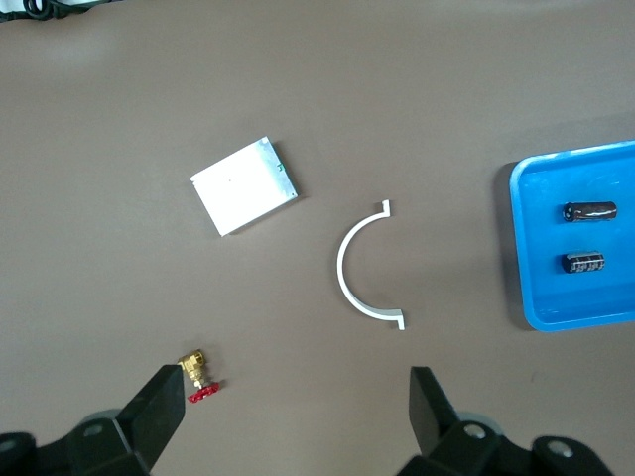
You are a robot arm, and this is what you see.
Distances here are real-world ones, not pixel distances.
Between pixel x=572, y=52 and pixel x=544, y=398, how far is it? Roughly is fine. Tell me briefly.
About 54 centimeters, straight-line.
Is pixel x=20, y=367 less than 100 centimeters out from the lens?
yes
Straight-line distance, pixel x=66, y=32 to pixel x=441, y=73? Roughly is fine. Tell me briefly.
Around 58 centimeters, point to point.
What is the depth value of pixel x=518, y=409? Roughly is fine. Tell me briefly.
About 62 centimeters.
